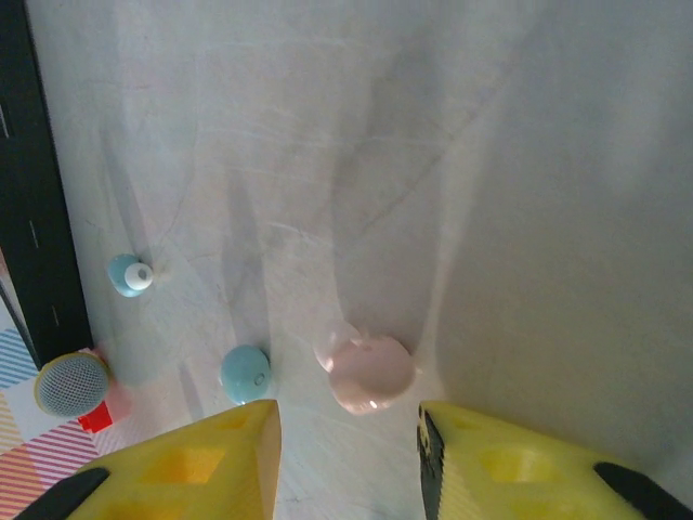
The range from the camera to the loose pink earbud at (365, 372) is 9.4cm.
Between the bluish earbud at (130, 274) and the table at (487, 163), the one more in the foreground is the table.
The image puts the spot at (128, 425) at a depth of 37.8cm.
Relative to the camera, the spot at (412, 296) sits at a depth of 8.9cm.
Along the camera's viewing axis, the spot at (238, 157) is 11.9cm out.
